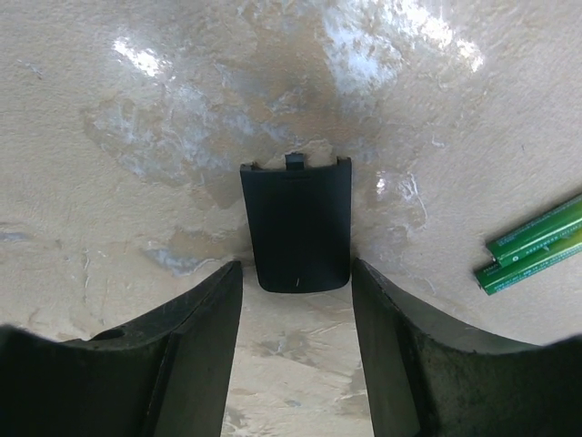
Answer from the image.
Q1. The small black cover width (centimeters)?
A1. about 3.8 cm

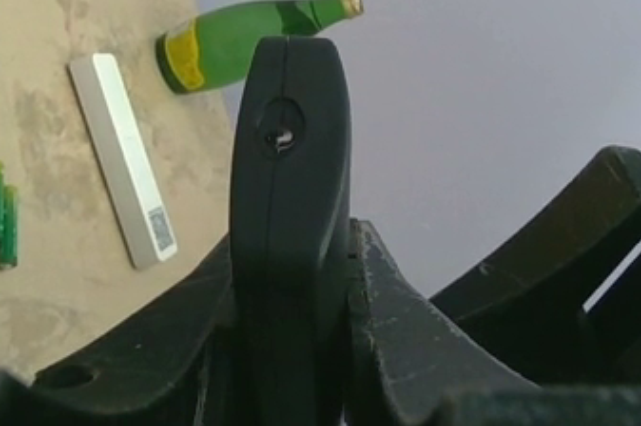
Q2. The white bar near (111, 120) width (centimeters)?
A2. about 3.0 cm

